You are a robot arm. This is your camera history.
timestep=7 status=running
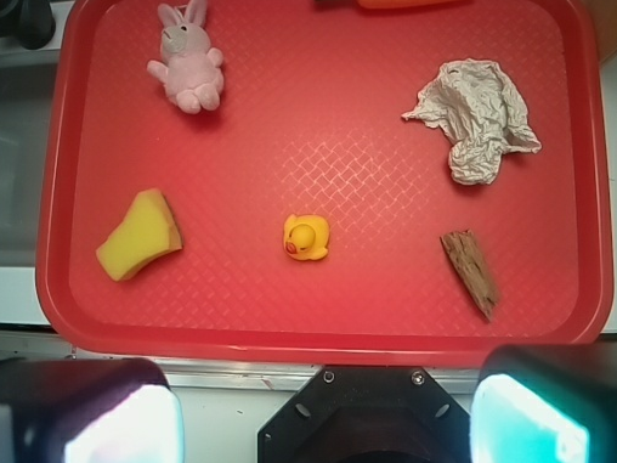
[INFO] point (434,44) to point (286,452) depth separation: 4.6 centimeters.
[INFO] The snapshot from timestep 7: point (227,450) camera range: 28.4 centimeters.
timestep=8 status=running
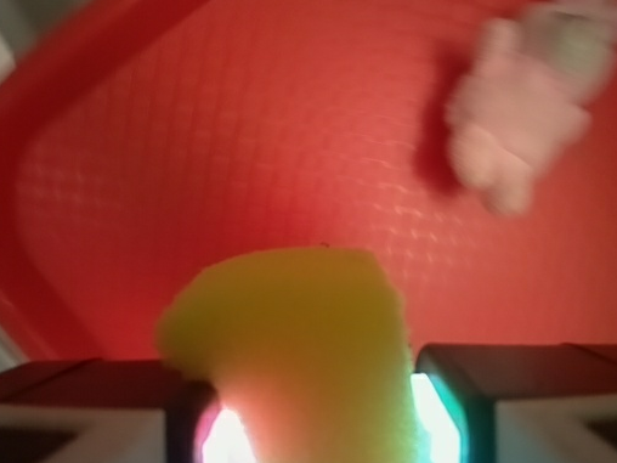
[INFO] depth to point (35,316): 14.9 centimeters.
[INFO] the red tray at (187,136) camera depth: 15.3 centimeters.
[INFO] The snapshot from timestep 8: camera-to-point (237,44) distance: 14.9 centimeters.
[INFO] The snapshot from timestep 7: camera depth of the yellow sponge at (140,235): 26.9 centimeters.
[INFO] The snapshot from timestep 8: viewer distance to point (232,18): 14.7 centimeters.
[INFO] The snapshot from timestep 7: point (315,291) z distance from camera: 28.8 centimeters.
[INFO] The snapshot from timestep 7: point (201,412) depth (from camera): 28.7 centimeters.
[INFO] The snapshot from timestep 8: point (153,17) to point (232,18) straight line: 2.8 centimeters.
